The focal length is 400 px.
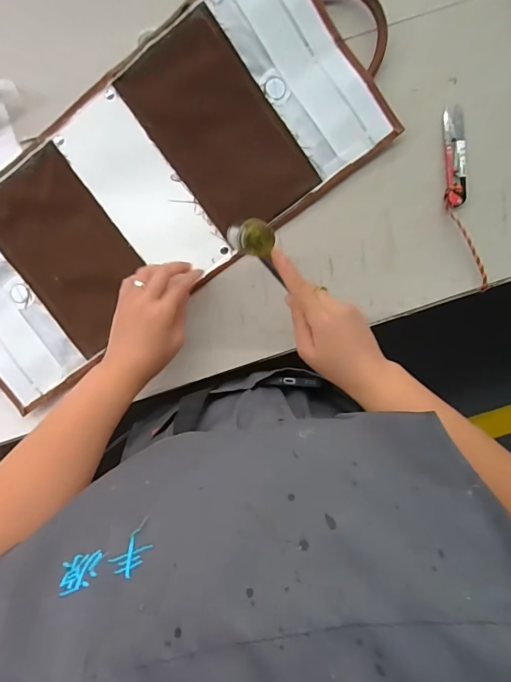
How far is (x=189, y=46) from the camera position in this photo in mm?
409

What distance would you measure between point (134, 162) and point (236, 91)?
0.131 metres

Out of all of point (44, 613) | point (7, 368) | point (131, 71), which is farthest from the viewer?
point (7, 368)

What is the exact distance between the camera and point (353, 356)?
1.176 feet

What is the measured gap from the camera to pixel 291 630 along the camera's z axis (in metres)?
0.143

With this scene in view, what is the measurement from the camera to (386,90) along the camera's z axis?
430 mm

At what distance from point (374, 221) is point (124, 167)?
282 millimetres

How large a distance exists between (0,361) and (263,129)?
1.292 feet

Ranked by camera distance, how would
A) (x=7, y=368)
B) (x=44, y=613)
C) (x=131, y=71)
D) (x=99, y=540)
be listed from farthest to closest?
(x=7, y=368), (x=131, y=71), (x=99, y=540), (x=44, y=613)

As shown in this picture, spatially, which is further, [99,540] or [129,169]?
[129,169]

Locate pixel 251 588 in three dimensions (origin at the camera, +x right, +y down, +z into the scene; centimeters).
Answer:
(-0.2, 9.5, 15.4)

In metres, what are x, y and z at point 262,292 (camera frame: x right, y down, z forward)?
(0.008, -0.056, 0.461)

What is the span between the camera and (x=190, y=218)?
0.449 metres

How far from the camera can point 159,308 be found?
390 millimetres

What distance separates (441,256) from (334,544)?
37.5cm

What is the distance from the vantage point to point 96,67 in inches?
17.21

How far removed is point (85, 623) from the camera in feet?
0.489

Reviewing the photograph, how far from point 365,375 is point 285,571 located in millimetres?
227

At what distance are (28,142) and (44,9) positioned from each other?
0.133m

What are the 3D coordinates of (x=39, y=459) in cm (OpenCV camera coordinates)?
(-17.2, 9.4, 32.1)

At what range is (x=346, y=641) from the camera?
0.137 meters

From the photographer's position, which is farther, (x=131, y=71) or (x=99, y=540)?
(x=131, y=71)

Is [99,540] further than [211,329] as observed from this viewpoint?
No
